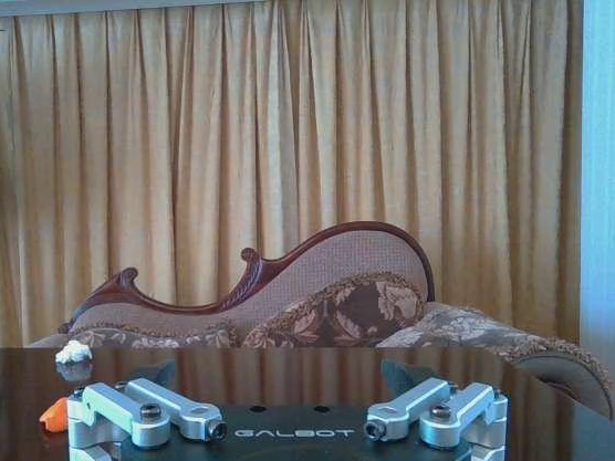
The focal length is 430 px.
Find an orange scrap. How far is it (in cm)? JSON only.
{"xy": [54, 415], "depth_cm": 46.3}
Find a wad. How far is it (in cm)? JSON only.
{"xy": [73, 352], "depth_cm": 70.7}
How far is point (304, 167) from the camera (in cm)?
247.3
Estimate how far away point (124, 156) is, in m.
2.522
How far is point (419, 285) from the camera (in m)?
1.862
